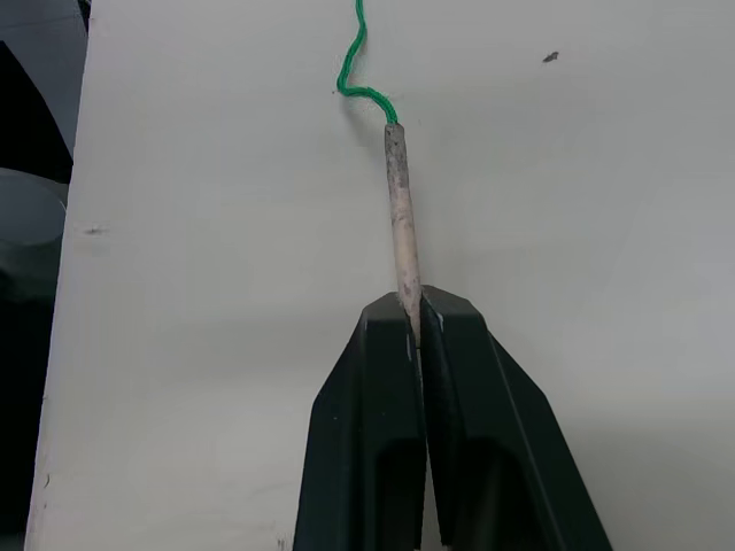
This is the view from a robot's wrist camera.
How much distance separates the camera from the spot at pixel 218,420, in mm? 104mm.
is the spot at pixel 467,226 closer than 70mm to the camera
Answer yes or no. No.
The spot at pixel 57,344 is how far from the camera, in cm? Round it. 11cm.
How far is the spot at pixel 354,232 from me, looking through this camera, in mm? 117mm.
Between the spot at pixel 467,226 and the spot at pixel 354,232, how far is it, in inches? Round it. 1in.
